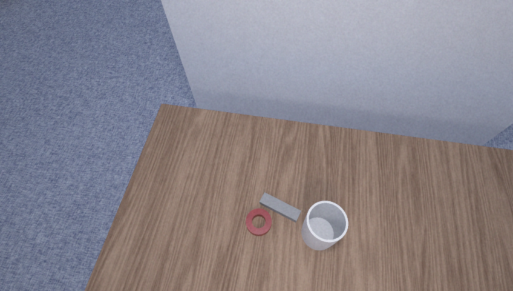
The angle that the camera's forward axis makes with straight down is 29°.
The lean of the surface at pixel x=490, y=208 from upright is 90°.
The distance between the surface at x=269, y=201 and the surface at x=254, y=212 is 4.5 centimetres.
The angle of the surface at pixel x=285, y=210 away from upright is 89°.
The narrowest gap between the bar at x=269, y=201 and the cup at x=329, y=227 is 1.6 centimetres.
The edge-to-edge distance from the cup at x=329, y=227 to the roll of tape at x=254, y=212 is 7.0 centimetres.
